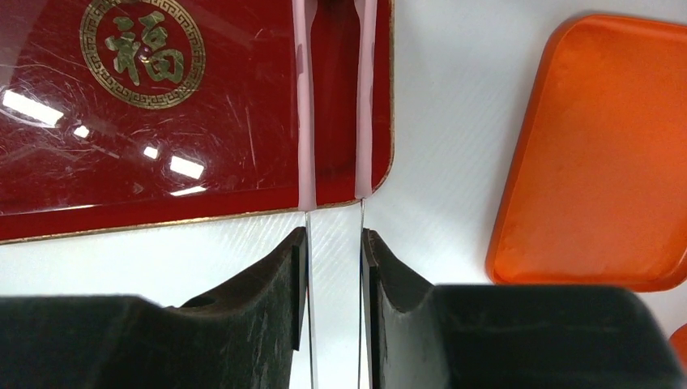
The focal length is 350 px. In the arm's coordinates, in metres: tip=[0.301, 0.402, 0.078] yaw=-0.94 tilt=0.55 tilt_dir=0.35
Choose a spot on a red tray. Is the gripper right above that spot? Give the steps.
Red tray: pixel (149, 121)
Where the gripper would land: (323, 189)
Gap right in the image ≈ -0.088 m
Gap up in the image ≈ 0.042 m
Image right, in the arm's axes = (cos(yaw), sin(yaw)) = (cos(-0.94), sin(-0.94)) = (0.590, -0.808)
Image up, in the arm's axes = (-sin(yaw), cos(yaw)) = (0.808, 0.590)
Move = gap right · image right + gap up · image up = -0.088 · (0.590, -0.808) + 0.042 · (0.808, 0.590) = (-0.018, 0.096) m
Target = tip + move = (0.301, 0.402) + (-0.018, 0.096) = (0.283, 0.498) m
Length of the move = √((-0.018)² + 0.096²) = 0.098 m
Lined up (within 0.02 m)? 0.098 ≥ 0.02, so no
